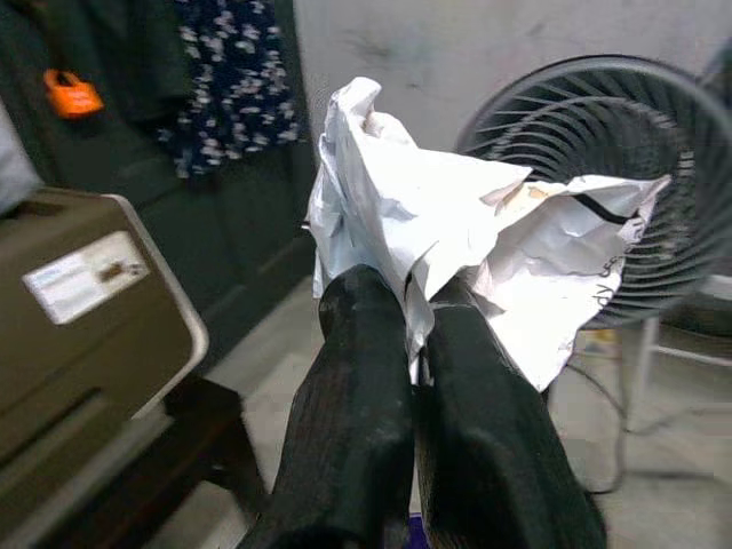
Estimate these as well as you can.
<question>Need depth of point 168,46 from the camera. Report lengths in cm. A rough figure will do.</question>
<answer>85</answer>
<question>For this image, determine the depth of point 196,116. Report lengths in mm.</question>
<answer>1016</answer>
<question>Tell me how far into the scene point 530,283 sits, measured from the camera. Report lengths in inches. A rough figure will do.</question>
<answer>4</answer>
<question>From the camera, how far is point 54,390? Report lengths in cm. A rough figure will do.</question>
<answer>40</answer>
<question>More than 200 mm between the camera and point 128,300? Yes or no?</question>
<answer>yes</answer>
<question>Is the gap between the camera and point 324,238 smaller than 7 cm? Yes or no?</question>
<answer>no</answer>
